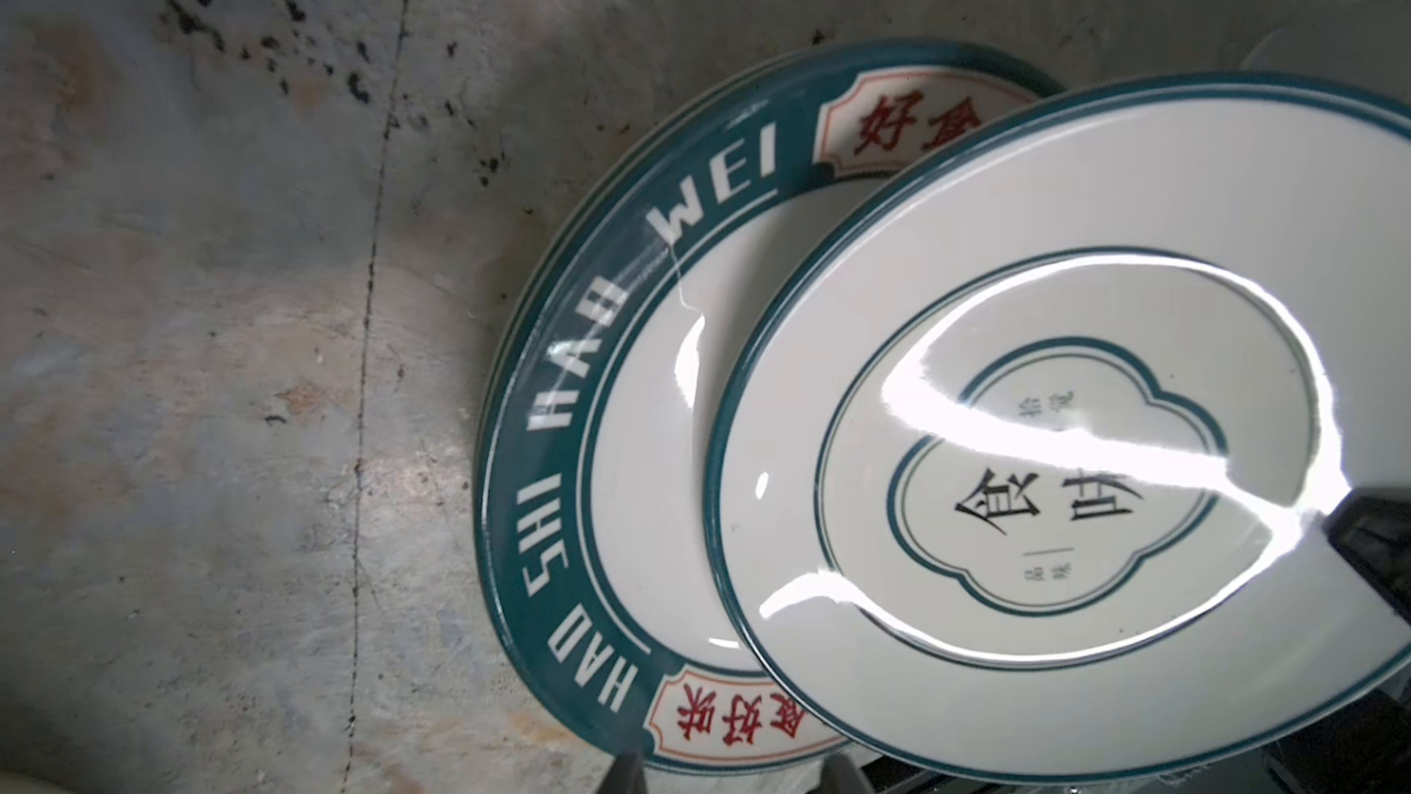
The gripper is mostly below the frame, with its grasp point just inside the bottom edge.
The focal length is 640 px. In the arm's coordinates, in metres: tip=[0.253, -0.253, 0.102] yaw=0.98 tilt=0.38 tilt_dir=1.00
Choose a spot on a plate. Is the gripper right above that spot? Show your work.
Plate: at (1210, 302)
Spot straight below the gripper: (606, 494)
Offset right in the picture ≈ 0.129 m
Offset up in the picture ≈ 0.046 m
Picture right, in the arm's axes = (cos(yaw), sin(yaw)) = (cos(0.98), sin(0.98)) = (0.557, 0.830)
Picture up, in the arm's axes = (-sin(yaw), cos(yaw)) = (-0.830, 0.557)
Move = offset right · picture right + offset up · picture up = 0.129 · (0.557, 0.830) + 0.046 · (-0.830, 0.557) = (0.034, 0.133) m
Target = tip + move = (0.253, -0.253) + (0.034, 0.133) = (0.287, -0.120) m
Distance to move = √(0.034² + 0.133²) = 0.137 m
Lined up (within 0.02 m)? 0.137 ≥ 0.02, so no
